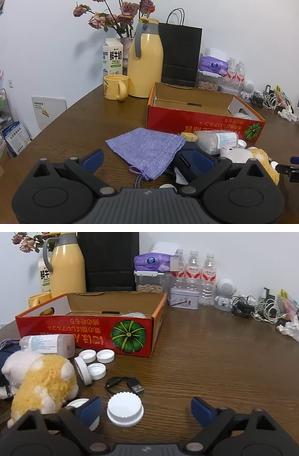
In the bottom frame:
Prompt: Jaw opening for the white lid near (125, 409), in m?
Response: 0.041 m

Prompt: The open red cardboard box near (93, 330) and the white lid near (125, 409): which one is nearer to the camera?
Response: the white lid

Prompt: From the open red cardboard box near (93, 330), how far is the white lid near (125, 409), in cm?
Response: 15.6 cm

